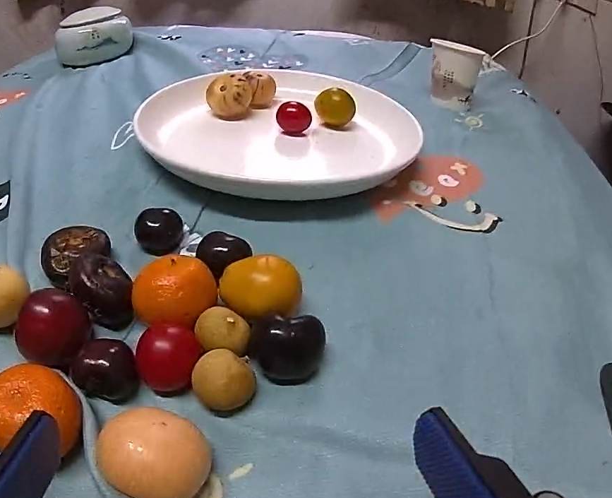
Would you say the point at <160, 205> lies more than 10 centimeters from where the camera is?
yes
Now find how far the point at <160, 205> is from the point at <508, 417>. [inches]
10.5 inches
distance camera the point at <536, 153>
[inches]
16.7 inches
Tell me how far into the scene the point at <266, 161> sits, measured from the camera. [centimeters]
35.7 centimeters
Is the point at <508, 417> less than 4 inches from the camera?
no
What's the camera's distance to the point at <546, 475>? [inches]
6.5 inches
